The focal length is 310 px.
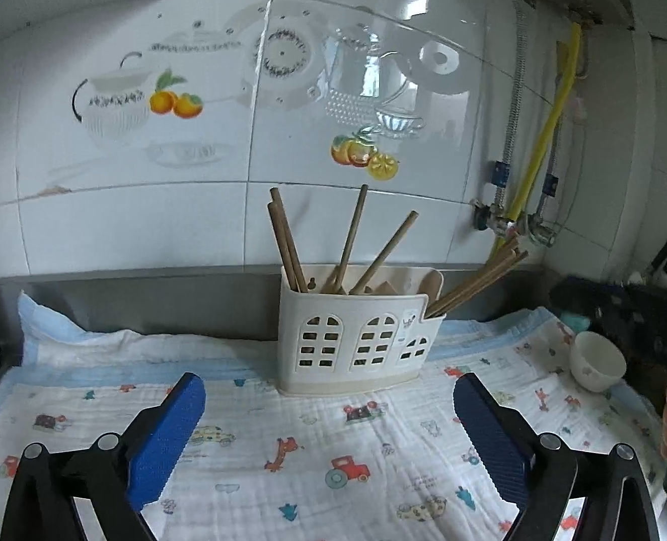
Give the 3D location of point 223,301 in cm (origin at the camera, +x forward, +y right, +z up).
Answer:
(37.8, -14.0, -3.9)

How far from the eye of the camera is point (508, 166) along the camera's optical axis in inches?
16.61

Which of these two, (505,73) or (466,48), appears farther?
(505,73)

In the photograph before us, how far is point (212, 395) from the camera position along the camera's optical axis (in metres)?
0.32

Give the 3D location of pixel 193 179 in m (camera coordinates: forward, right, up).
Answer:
(0.327, -0.163, 0.109)

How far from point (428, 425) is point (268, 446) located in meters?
0.18

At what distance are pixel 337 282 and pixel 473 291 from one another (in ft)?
0.50

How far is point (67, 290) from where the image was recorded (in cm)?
29.5

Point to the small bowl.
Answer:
(597, 360)

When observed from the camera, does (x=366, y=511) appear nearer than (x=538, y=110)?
Yes

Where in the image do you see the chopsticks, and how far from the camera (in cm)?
(352, 237), 33.9 cm

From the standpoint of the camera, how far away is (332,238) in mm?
421

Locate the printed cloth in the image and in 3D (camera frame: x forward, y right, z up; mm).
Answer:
[316,491], at (230, -15, -200)

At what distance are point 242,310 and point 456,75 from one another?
1.511ft

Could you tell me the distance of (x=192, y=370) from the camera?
341 mm

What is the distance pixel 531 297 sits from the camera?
616 mm

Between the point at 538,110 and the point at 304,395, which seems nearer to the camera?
the point at 304,395

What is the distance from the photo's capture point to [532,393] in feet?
1.23

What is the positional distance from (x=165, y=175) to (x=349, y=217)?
0.24m

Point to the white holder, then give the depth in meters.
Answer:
[357,345], 0.325 meters

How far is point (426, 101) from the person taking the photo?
37.8cm
